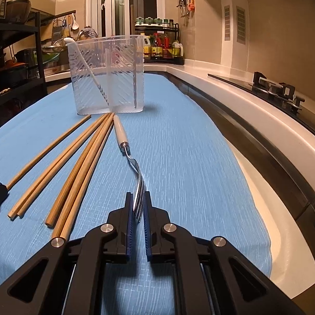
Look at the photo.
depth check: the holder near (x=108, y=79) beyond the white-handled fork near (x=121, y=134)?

yes

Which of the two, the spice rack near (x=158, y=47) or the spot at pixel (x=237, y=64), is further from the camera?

The spice rack near (x=158, y=47), it's more distant.

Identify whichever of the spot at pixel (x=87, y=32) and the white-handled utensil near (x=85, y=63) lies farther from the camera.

It would be the spot at pixel (x=87, y=32).

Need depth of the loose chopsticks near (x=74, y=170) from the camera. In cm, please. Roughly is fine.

I'd say 15 cm.

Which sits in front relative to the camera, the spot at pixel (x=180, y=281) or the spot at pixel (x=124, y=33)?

The spot at pixel (x=180, y=281) is the nearer one.

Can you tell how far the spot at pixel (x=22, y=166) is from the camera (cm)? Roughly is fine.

The spot at pixel (x=22, y=166) sits about 15 cm away.

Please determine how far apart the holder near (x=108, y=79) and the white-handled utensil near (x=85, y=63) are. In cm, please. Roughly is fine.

Estimated: 6 cm.

